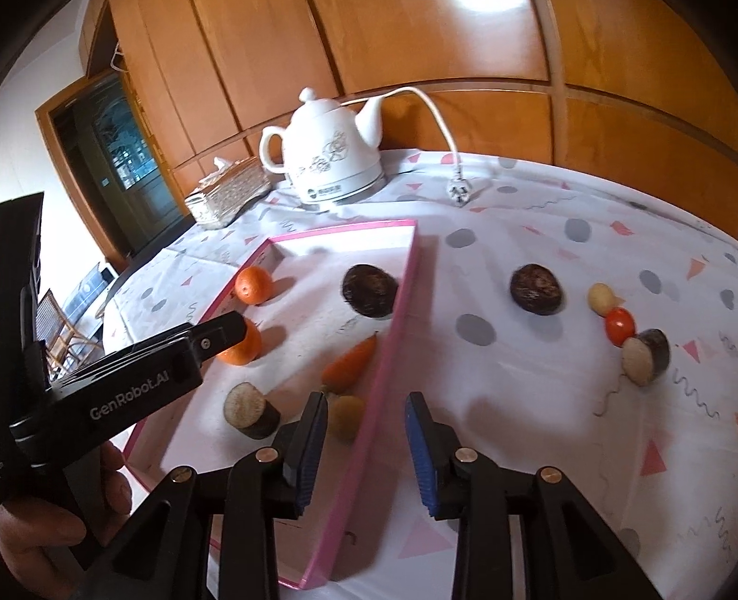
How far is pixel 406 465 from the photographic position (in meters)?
0.14

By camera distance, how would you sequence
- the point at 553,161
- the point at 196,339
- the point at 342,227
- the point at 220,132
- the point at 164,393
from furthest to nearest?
the point at 220,132 → the point at 553,161 → the point at 342,227 → the point at 196,339 → the point at 164,393

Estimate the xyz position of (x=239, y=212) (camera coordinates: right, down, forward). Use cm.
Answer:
(-27.9, -19.6, 57.1)

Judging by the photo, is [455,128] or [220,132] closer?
[455,128]

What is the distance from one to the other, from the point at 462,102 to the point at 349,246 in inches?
12.24

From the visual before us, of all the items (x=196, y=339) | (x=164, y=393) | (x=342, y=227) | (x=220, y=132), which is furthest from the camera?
(x=220, y=132)

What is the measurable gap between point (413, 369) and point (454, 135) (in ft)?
1.35

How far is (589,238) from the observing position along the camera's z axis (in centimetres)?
23.8

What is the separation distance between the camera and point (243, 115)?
62.7 cm

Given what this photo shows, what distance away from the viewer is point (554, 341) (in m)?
0.18

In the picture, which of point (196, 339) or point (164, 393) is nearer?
point (164, 393)

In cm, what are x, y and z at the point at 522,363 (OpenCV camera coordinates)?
(10.3, 4.1, 17.2)

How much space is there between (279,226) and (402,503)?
1.282 feet

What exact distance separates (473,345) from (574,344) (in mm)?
80

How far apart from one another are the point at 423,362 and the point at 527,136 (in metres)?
0.39

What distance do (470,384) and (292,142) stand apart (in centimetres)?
40.4

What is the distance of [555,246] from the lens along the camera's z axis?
249 mm

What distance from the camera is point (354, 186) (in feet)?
1.37

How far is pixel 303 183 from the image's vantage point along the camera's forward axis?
0.42 metres

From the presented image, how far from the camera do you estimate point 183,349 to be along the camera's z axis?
8.9 cm

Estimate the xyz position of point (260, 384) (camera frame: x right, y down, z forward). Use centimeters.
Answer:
(-8.5, 6.5, 20.8)

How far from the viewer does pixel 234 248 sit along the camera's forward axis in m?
0.44

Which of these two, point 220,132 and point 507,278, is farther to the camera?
point 220,132
